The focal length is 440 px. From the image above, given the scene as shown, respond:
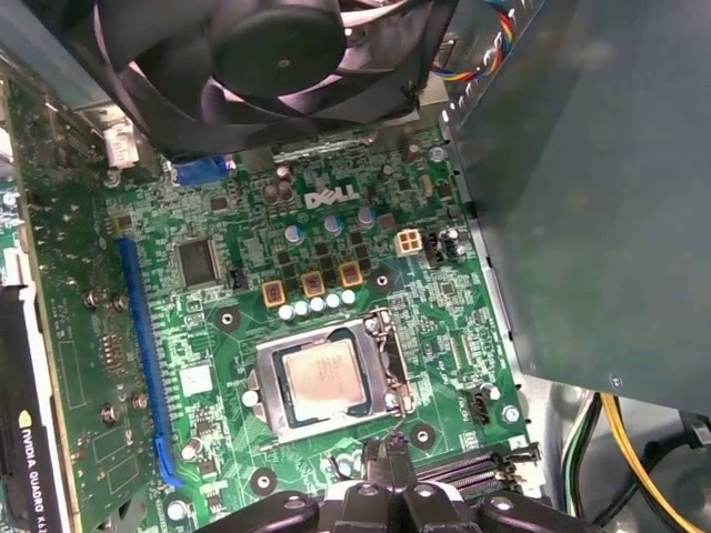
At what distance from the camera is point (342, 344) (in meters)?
0.201

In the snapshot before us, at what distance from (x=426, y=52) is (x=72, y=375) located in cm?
15.1

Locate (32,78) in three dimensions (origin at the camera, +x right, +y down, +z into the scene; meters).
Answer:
(-0.112, -0.067, 0.150)

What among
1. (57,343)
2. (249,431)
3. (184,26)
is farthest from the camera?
(249,431)

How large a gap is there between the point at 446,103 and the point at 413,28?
71 mm

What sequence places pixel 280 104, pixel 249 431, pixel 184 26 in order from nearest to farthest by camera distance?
1. pixel 184 26
2. pixel 280 104
3. pixel 249 431

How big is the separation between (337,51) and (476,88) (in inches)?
3.75

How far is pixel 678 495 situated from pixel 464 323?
142mm

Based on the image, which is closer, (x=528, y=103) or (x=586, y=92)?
(x=586, y=92)

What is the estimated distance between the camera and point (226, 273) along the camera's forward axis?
208 millimetres

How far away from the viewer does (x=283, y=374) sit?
201mm

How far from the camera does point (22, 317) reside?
0.432ft

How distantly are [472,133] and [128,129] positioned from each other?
0.513 ft

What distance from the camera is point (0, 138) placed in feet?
0.594

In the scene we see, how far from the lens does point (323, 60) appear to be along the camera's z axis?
125mm

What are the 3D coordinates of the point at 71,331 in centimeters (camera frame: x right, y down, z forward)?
(-9.3, 1.9, 14.2)

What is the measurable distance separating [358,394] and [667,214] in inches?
5.42

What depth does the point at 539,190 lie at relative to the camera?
16.7cm

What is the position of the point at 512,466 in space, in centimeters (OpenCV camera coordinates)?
(7.0, 8.7, 19.4)

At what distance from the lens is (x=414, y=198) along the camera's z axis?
0.722 feet

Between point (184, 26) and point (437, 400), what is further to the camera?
point (437, 400)

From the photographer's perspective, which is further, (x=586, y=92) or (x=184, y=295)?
(x=184, y=295)

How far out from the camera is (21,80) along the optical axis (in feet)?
0.487
